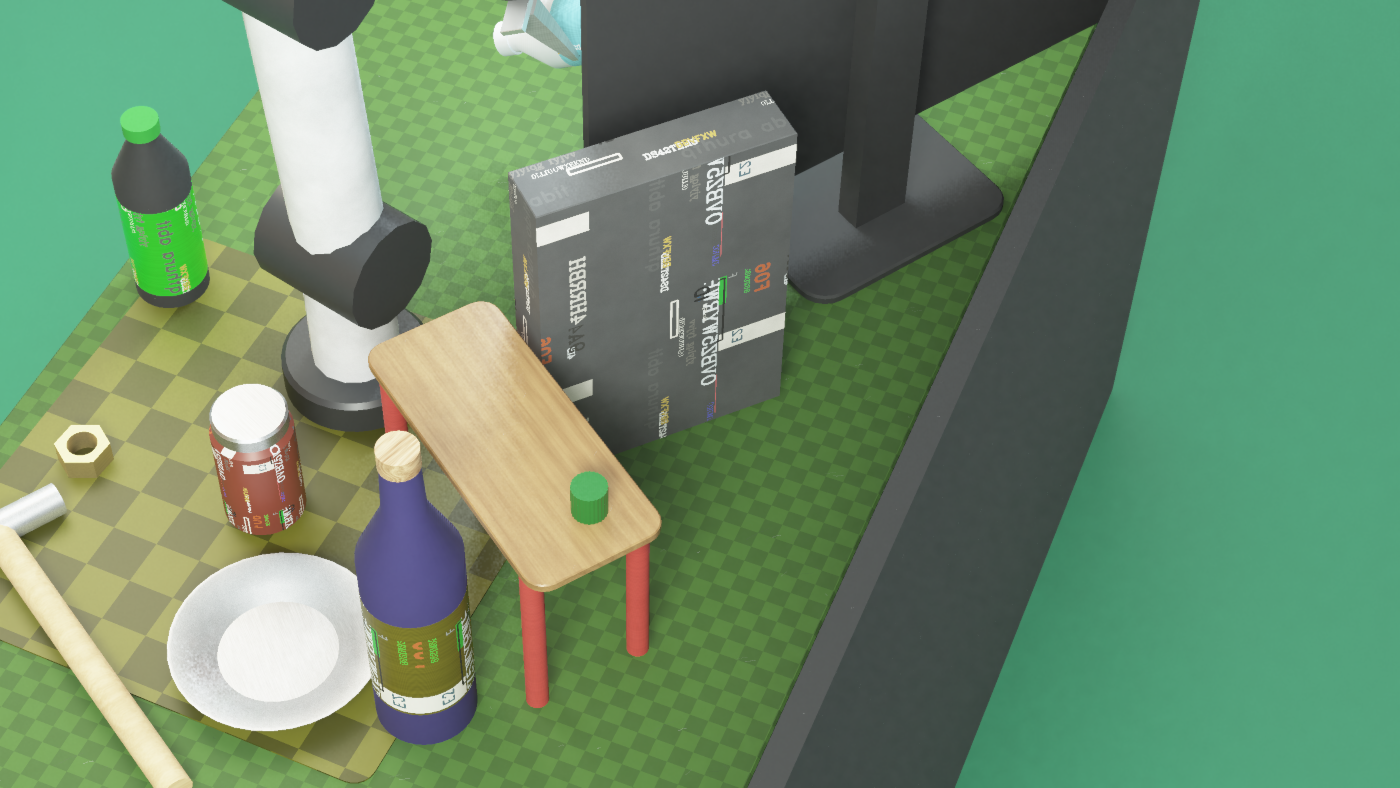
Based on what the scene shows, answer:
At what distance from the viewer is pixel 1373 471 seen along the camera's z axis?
9.215ft

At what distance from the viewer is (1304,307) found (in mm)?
2968

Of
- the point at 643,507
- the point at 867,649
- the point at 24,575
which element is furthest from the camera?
the point at 24,575

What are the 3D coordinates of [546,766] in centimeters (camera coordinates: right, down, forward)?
(-11.3, 27.4, 183.6)

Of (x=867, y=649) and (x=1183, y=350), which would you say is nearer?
(x=867, y=649)

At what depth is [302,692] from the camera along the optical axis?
1.866 metres

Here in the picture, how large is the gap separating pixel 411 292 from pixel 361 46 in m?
0.449

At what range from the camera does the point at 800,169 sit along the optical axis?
212.0cm

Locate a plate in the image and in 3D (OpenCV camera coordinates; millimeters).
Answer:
(271,642), at (-325, 188, 1895)

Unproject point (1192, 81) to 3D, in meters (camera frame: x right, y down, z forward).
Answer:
(0.635, -0.403, 3.220)

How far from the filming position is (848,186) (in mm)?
2159

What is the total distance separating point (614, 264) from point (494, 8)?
0.603 meters

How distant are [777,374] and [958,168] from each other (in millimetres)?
313

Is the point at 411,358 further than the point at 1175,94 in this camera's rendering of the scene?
No

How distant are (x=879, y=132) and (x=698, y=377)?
0.279m

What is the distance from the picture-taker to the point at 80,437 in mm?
2007

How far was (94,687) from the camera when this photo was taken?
1843 millimetres

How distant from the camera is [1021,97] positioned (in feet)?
7.576

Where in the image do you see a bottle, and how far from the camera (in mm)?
(415, 604), 1708 mm
